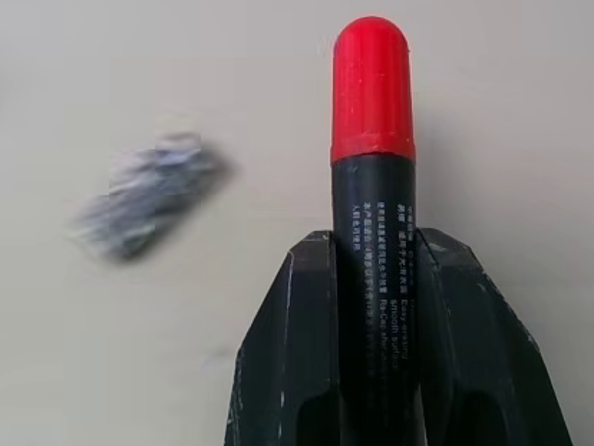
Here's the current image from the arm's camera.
which is nearer, the point at <71, 29> or the marker near <373, 146> -> the marker near <373, 146>
which is nearer, the point at <287, 375> or the point at <258, 148> -> the point at <287, 375>
What's the z-distance of the point at <91, 75> from the camera? -> approximately 0.203 metres
Tell me the distance from the camera to the point at <91, 148>. -> approximately 0.196 metres
